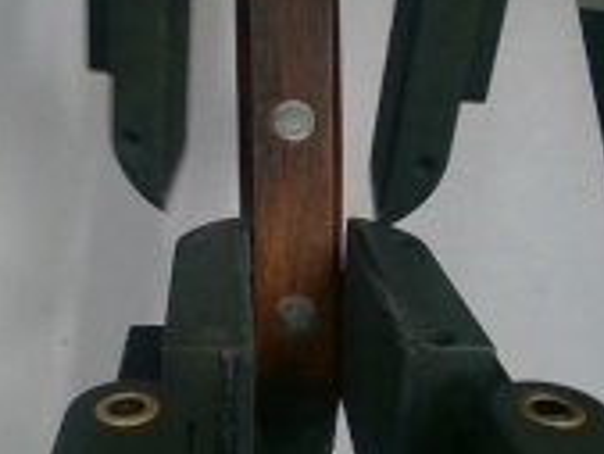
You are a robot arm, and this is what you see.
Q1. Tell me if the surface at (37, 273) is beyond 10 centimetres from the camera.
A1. yes

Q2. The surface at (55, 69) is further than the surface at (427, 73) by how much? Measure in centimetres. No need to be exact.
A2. 8 centimetres

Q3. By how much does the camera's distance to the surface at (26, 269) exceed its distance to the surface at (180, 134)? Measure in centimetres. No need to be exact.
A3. 5 centimetres

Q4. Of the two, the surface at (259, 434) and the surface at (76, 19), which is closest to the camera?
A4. the surface at (259, 434)

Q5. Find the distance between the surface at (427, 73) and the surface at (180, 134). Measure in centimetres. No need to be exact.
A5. 4 centimetres

